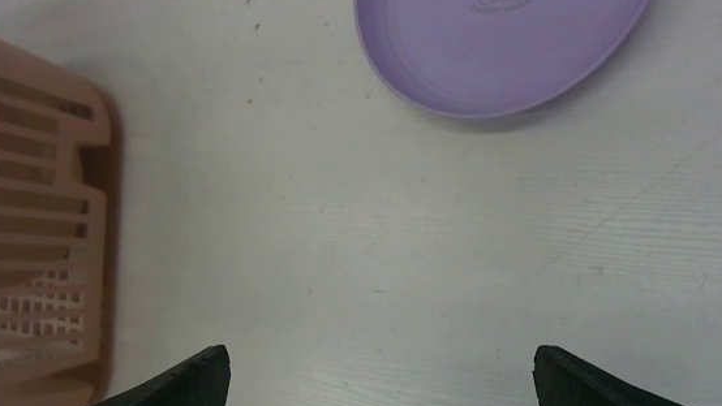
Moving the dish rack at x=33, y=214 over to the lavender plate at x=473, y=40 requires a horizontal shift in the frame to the right.
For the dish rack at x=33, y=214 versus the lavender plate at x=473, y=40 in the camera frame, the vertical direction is down.
